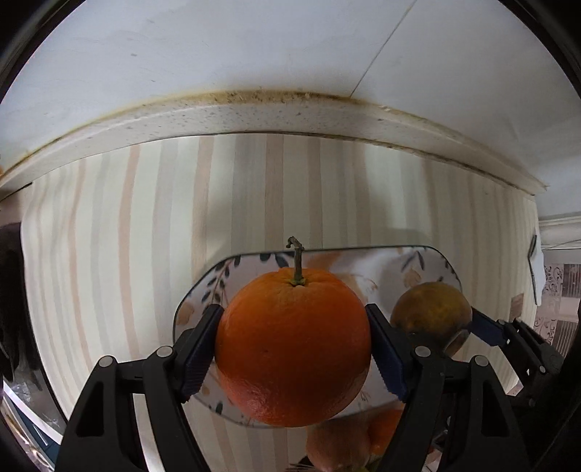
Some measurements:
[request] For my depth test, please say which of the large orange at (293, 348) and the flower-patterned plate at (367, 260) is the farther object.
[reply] The flower-patterned plate.
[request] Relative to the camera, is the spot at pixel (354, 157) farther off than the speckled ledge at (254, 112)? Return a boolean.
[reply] True
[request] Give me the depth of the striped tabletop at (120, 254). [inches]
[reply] 6.4 in.
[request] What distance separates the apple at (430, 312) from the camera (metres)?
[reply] 0.119 m.
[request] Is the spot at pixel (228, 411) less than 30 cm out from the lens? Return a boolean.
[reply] True
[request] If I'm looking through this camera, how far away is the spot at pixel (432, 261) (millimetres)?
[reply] 182 mm.
